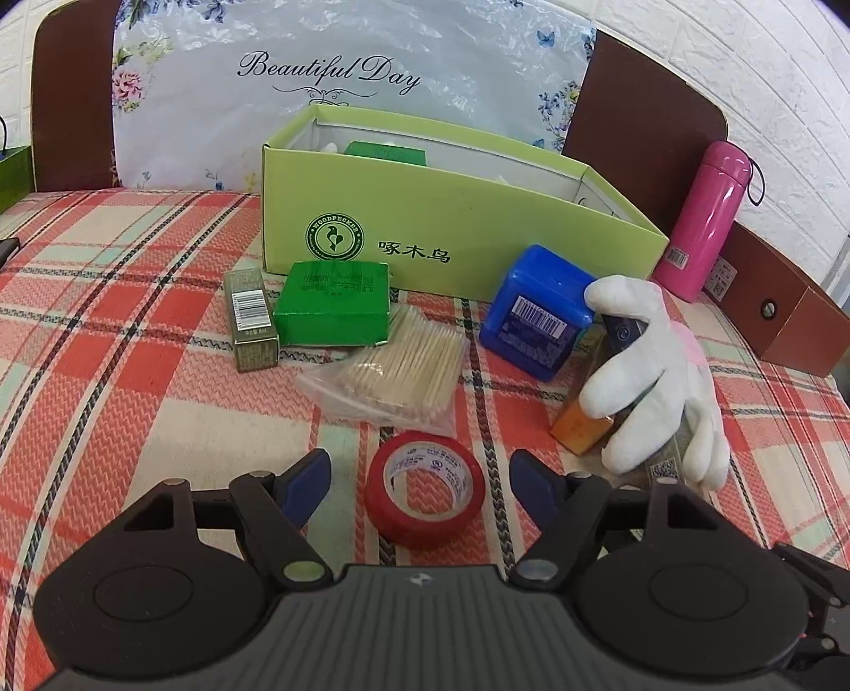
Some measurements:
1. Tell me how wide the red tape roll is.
0.046 meters
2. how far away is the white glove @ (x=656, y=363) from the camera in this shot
0.184 meters
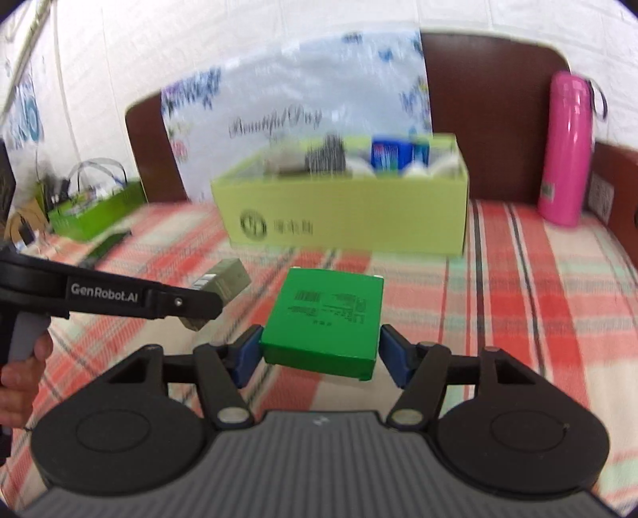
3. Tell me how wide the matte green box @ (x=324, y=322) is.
0.052 meters
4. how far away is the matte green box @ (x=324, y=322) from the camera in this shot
0.135 meters
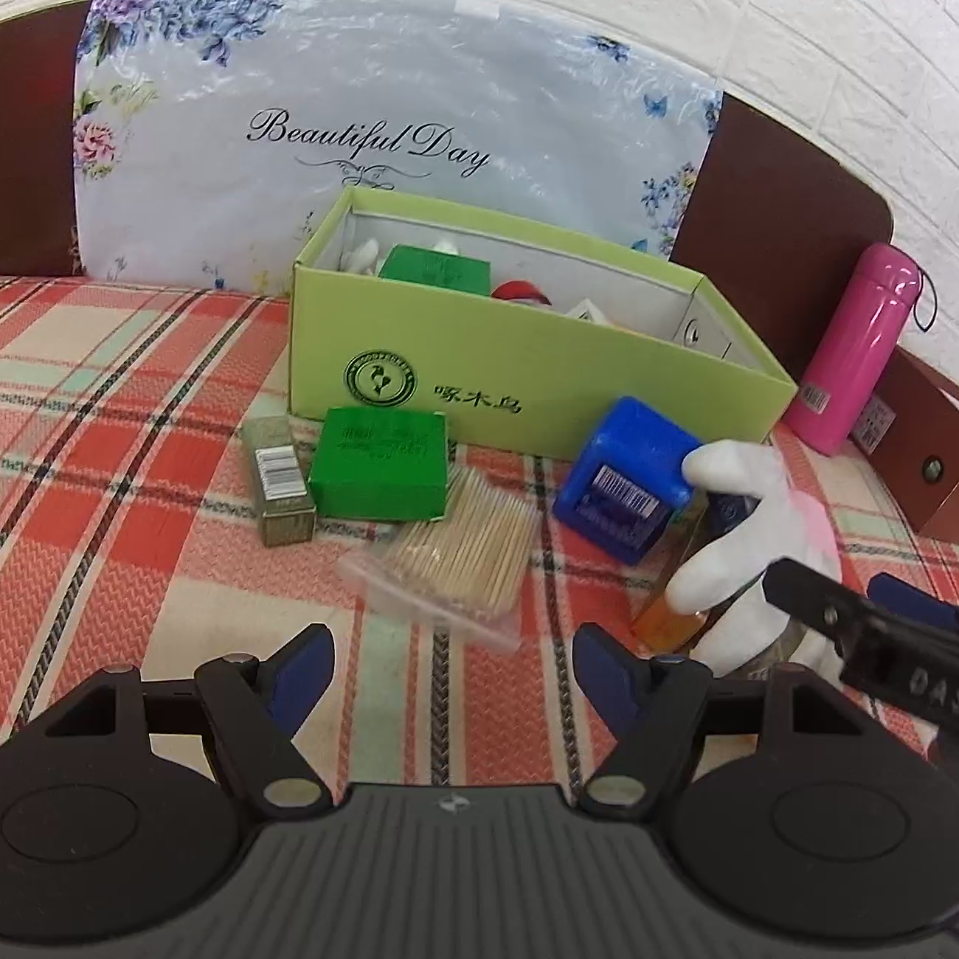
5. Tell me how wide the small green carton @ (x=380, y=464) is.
0.059 meters
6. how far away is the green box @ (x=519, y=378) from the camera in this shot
0.268 meters
